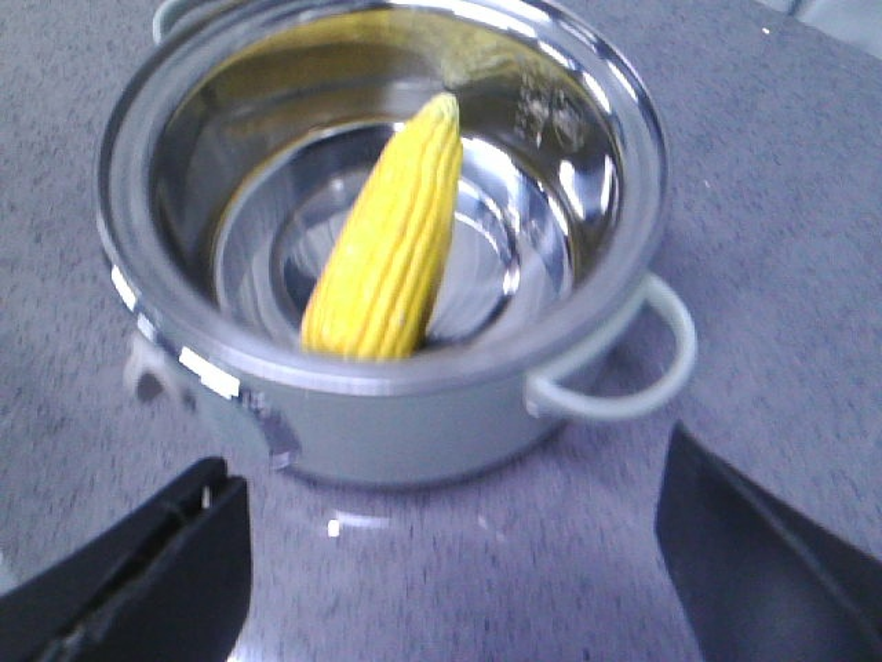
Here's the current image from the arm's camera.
[INFO] forward distance from the gripper tips along the gripper's axis to the corn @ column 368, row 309 (inches): 6.9
[INFO] fingertip advance needed to reach the pot handle @ column 549, row 399 (inches): 4.7
[INFO] sideways move to the pot handle @ column 549, row 399 (inches): right by 1.4
